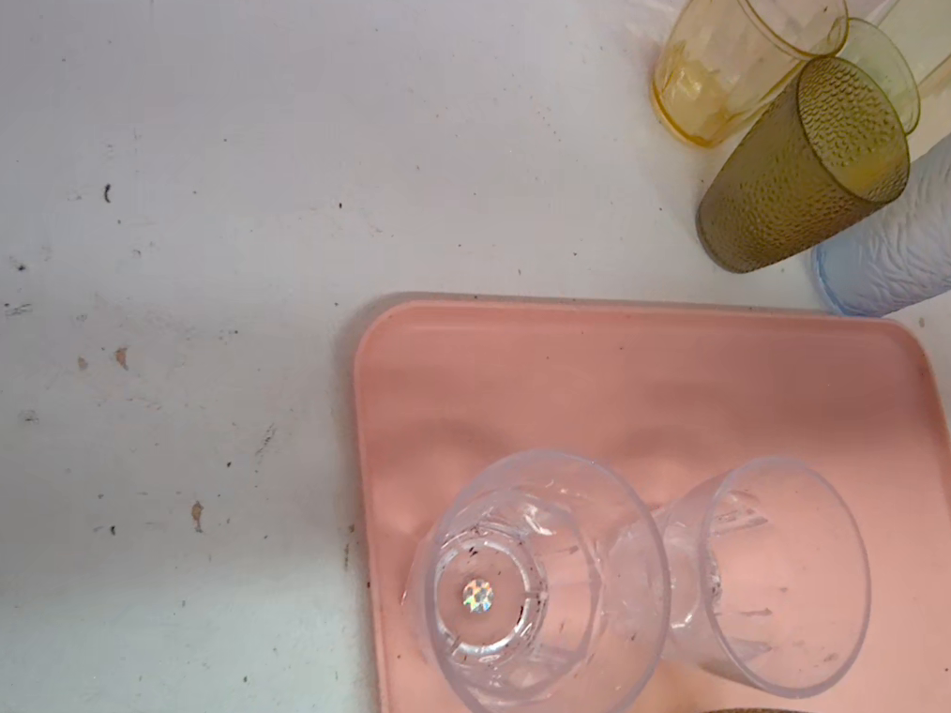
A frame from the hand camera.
(1) State which way the dimpled olive-brown tumbler at pixel x=818, y=167 must move sideways for it to be horizontally centred in the photo. Answer in JSON.
Solution: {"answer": "left"}
(2) If we moved the salmon-pink tray at pixel x=668, y=393 instead of the camera, which way sideways would it need to go to be horizontally centred in the photo? Answer in JSON.
Solution: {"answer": "left"}
(3) Given a maximum jaw aperture of 47 mm, is the dimpled olive-brown tumbler at pixel x=818, y=167 too wide to be grasped between the jaws? Answer in JSON.
Solution: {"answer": true}
